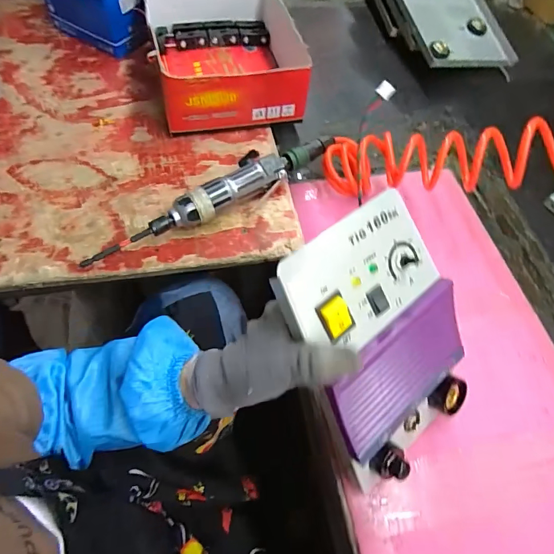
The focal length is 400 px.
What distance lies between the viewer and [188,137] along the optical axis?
1.840ft

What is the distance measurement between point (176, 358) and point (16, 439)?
0.429 ft

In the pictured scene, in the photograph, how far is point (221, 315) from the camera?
1.539 ft

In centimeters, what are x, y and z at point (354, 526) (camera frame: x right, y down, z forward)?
(6.9, 22.3, 35.3)

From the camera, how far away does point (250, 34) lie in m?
0.664

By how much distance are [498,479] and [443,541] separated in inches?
3.37

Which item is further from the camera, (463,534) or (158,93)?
(158,93)

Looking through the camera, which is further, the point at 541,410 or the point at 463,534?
the point at 541,410

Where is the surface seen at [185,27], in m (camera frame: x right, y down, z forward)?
(-0.153, -0.418, 0.663)

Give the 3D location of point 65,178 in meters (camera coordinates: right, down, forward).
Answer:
(-0.271, -0.126, 0.508)

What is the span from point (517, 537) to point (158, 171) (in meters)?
0.558

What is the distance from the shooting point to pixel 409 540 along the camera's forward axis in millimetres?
345

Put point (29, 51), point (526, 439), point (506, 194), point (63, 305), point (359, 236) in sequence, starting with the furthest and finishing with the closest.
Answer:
point (63, 305)
point (29, 51)
point (506, 194)
point (526, 439)
point (359, 236)

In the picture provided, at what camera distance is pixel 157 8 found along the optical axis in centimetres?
64.1

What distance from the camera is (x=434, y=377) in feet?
1.152

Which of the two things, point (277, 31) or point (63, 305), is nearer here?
point (277, 31)

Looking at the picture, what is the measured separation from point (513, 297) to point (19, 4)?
954 mm

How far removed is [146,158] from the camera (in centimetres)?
53.8

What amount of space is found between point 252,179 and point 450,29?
0.538m

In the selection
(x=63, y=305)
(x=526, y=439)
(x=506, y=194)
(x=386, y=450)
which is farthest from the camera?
(x=63, y=305)

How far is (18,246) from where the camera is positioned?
1.479ft

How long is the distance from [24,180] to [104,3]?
0.325 metres

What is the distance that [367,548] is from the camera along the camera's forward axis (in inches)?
13.53
